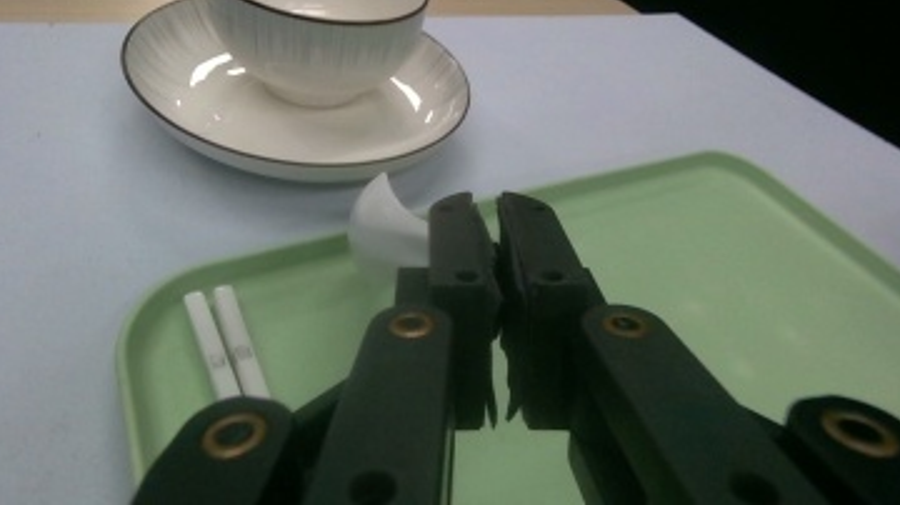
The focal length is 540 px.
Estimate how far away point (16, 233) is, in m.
0.205
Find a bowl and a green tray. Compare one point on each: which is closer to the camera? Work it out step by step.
Bowl: pixel (331, 38), depth ≈ 24.2 cm
Green tray: pixel (803, 321), depth ≈ 26.9 cm
Depths: 24.2 < 26.9
Closer to the camera: bowl
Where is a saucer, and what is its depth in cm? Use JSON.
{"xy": [278, 138], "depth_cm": 27.5}
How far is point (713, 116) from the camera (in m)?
0.436
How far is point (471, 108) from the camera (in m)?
0.351
